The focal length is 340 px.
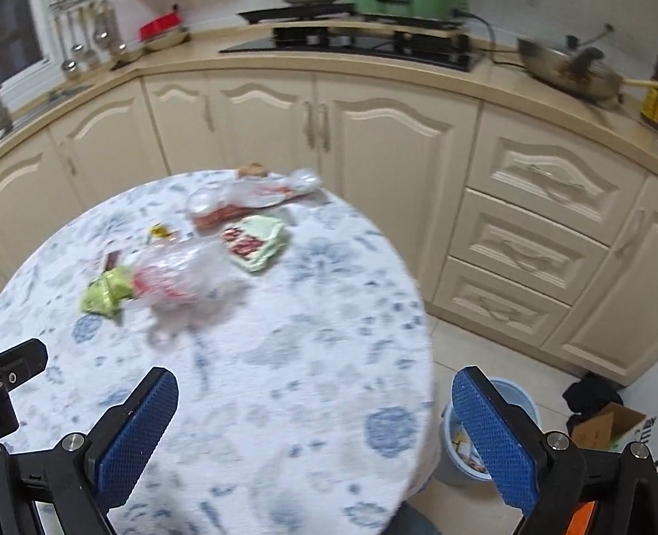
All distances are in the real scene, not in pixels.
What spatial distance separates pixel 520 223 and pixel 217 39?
139.1 cm

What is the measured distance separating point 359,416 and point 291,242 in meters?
0.19

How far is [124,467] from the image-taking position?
66 mm

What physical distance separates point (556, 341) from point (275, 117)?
3.391 feet

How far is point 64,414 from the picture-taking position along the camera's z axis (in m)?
0.21

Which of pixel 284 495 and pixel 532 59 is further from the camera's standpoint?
pixel 532 59

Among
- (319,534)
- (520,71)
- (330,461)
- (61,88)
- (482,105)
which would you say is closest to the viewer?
(319,534)

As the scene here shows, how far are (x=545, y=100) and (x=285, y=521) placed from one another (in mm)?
742

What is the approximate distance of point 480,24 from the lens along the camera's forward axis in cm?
80.6

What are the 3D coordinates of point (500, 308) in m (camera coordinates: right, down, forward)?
(0.494, 0.116, 0.879)

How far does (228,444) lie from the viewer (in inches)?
8.15

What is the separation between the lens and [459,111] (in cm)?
59.8

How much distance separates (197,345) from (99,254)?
0.21 meters

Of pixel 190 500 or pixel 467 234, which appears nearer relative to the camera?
pixel 190 500

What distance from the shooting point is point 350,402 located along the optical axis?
0.752 feet

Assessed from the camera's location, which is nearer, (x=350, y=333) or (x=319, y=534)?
(x=319, y=534)

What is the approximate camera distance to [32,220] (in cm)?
82.7

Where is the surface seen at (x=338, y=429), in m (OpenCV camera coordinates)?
(0.008, 0.112, 0.215)

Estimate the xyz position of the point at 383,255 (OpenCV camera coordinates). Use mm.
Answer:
(54, -12, 329)

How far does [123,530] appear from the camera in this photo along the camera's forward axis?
15.0cm

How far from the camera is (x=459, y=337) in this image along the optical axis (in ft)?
3.35

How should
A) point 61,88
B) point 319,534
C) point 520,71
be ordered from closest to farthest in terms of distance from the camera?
point 319,534 < point 520,71 < point 61,88

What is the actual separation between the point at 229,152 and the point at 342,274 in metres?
0.89
